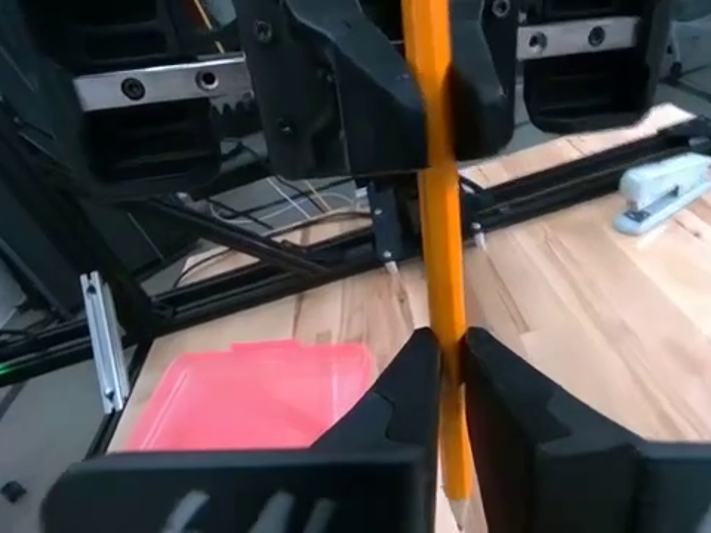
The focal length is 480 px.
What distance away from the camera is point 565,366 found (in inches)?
14.77

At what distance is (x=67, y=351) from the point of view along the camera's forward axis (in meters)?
0.64

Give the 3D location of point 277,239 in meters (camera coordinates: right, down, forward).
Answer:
(-0.111, -0.040, 0.718)

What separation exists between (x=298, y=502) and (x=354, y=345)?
442 mm

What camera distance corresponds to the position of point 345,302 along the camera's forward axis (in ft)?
1.79

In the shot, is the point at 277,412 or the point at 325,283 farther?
the point at 325,283

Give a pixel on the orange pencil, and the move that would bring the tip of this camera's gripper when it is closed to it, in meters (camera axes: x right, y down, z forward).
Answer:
(431, 222), offset (-0.007, -0.027, -0.012)

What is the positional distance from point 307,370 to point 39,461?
5.691ft

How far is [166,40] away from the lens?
0.13 meters

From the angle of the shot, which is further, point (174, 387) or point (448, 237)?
point (174, 387)

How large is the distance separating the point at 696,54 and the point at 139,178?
3785 mm

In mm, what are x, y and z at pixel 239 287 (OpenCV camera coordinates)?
(-143, 27, 621)

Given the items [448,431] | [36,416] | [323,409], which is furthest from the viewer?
[36,416]

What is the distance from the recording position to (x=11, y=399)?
83.96 inches

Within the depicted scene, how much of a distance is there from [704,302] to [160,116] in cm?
42.7

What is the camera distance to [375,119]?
10.0cm

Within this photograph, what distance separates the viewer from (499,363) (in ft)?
0.27

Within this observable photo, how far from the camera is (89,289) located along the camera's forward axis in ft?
1.85
